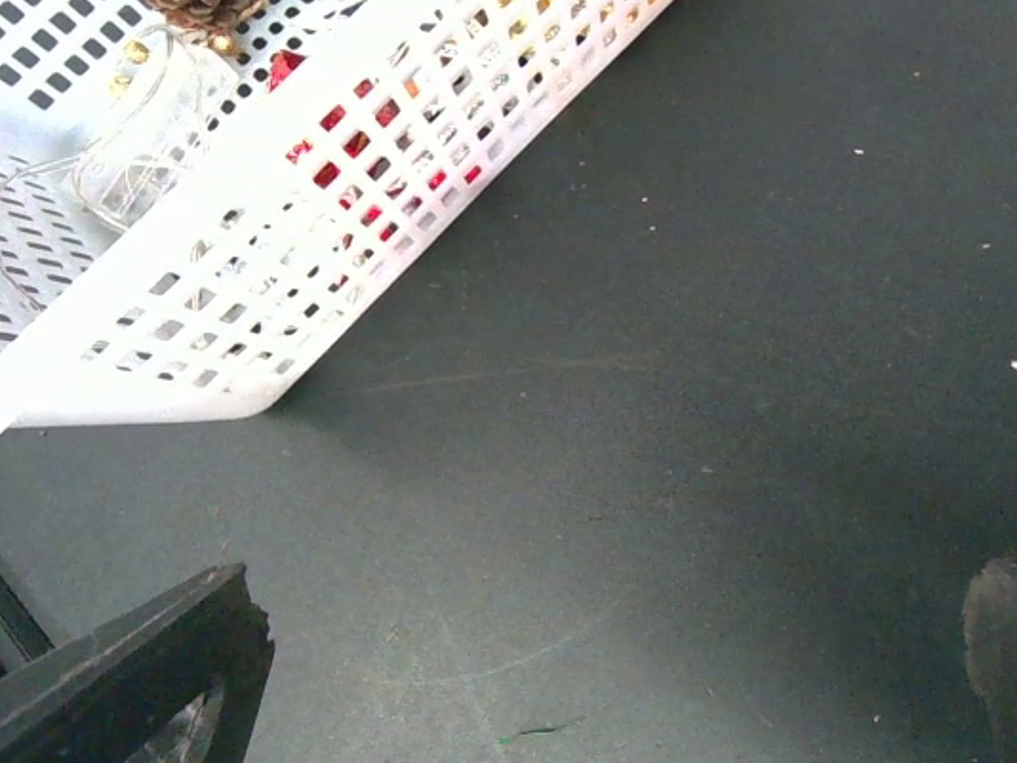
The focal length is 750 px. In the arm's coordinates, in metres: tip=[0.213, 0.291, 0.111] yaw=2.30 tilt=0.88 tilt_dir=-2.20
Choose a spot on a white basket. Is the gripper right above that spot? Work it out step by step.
White basket: pixel (199, 316)
Going straight down, the gripper lands at: (719, 630)
Gap right in the picture ≈ -0.112 m
Gap up in the picture ≈ 0.069 m
Picture right, in the arm's axes = (cos(yaw), sin(yaw)) = (cos(2.30), sin(2.30)) = (-0.666, 0.746)
Picture up, in the arm's axes = (-sin(yaw), cos(yaw)) = (-0.746, -0.666)
Move = gap right × picture right + gap up × picture up = -0.112 × (-0.666, 0.746) + 0.069 × (-0.746, -0.666) = (0.023, -0.130) m
Target = tip + move = (0.213, 0.291) + (0.023, -0.130) = (0.236, 0.161) m
Length of the move = √(0.023² + (-0.130)²) = 0.132 m
Lined up (within 0.02 m)? 0.132 ≥ 0.02, so no
